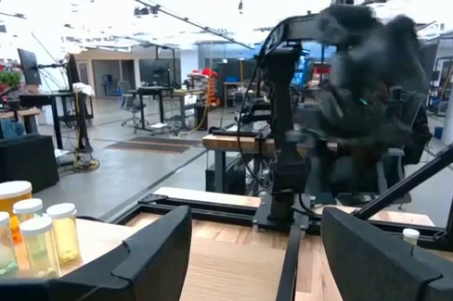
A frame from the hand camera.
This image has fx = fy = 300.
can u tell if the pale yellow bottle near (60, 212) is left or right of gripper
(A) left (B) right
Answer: A
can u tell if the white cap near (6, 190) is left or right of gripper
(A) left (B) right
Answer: A
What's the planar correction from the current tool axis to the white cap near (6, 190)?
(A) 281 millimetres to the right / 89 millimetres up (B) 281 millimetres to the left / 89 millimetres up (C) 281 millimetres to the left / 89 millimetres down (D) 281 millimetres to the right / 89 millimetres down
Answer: C
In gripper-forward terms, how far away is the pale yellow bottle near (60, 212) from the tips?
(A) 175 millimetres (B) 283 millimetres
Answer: A
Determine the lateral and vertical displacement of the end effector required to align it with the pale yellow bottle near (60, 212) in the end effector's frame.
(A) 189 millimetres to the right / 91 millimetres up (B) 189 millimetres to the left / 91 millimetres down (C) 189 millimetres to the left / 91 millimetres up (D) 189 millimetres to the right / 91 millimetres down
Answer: B
